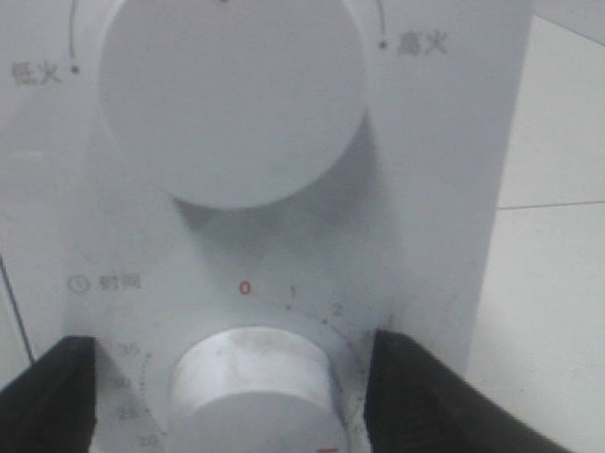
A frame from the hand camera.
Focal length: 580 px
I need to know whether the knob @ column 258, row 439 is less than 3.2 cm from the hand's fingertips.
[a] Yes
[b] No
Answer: [a]
